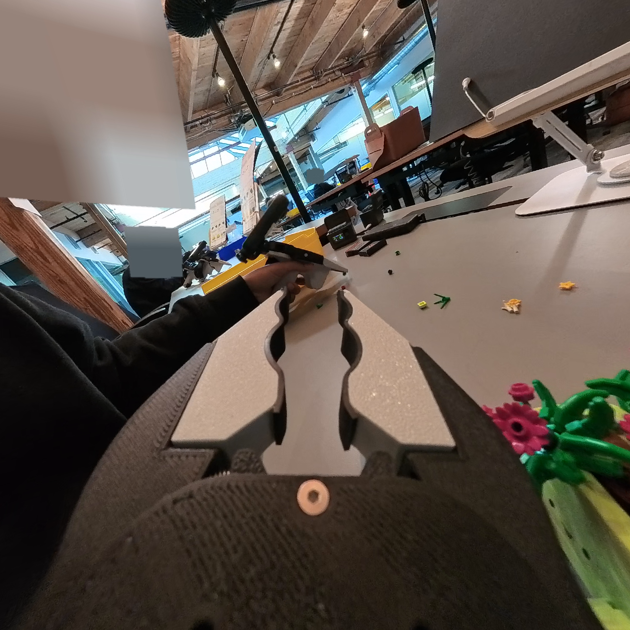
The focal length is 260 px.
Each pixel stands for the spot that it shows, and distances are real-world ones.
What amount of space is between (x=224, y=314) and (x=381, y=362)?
1.288ft

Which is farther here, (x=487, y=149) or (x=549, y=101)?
(x=487, y=149)

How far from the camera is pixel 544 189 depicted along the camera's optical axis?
41.5 centimetres

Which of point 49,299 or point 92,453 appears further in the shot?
point 49,299

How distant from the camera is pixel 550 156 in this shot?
281.4 centimetres

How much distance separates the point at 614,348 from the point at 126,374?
49.7 centimetres

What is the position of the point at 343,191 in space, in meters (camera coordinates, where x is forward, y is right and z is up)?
(2.721, 0.292, 1.275)

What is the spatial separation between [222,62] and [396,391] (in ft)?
21.315

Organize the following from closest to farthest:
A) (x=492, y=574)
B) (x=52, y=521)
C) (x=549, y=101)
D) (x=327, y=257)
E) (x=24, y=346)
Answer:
(x=492, y=574) < (x=52, y=521) < (x=24, y=346) < (x=549, y=101) < (x=327, y=257)

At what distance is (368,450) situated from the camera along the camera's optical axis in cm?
7.3

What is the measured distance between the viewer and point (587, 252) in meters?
0.251

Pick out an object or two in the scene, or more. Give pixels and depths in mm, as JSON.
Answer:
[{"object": "toy-brick flower build", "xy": [518, 426], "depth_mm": 86}]

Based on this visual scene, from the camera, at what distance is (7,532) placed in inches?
7.27

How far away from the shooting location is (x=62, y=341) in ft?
1.061

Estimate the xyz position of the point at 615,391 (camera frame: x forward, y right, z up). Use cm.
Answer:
(9.4, 10.7, -2.7)

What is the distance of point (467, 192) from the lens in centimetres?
62.9

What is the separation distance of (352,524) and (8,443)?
30.6 cm

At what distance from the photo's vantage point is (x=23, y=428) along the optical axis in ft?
0.736
